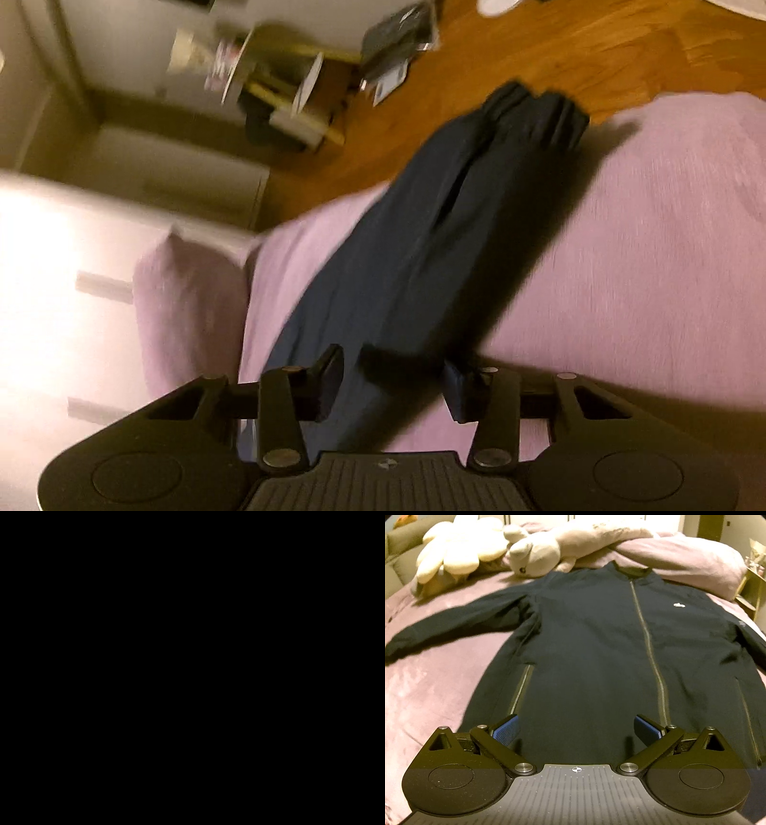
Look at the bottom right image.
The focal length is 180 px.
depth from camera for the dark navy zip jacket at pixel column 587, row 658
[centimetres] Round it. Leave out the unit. 26
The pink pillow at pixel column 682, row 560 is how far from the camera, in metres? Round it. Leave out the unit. 0.47
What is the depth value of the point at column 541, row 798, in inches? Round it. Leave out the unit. 2
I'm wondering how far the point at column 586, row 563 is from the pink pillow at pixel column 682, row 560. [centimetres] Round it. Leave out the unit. 36
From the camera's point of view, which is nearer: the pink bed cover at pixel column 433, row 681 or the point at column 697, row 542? pink bed cover at pixel column 433, row 681
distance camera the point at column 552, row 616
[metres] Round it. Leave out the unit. 0.33
